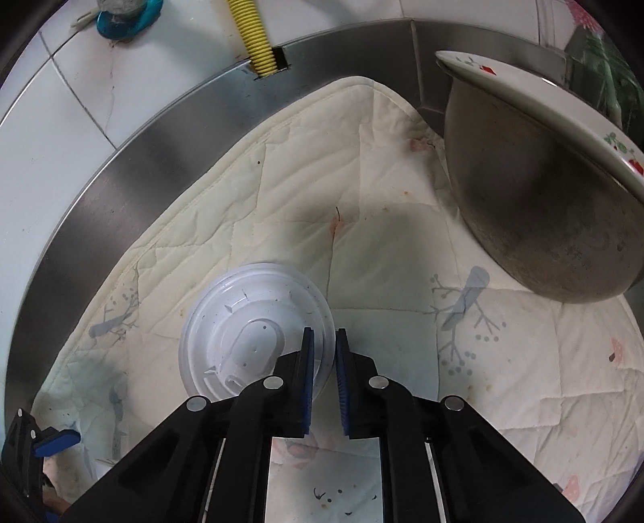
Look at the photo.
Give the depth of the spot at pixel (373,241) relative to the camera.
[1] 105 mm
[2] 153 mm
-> 2
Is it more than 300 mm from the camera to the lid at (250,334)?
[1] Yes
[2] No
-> 2
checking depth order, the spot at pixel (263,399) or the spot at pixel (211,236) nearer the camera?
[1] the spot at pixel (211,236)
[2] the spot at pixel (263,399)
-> 2
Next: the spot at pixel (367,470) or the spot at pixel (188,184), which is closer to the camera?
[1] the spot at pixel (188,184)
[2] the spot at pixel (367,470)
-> 2
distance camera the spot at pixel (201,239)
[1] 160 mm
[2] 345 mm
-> 1
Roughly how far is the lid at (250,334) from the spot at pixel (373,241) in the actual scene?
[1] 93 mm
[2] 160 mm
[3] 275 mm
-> 1
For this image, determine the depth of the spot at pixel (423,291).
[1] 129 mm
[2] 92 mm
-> 1
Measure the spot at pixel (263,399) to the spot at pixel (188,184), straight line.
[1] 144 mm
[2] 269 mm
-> 1
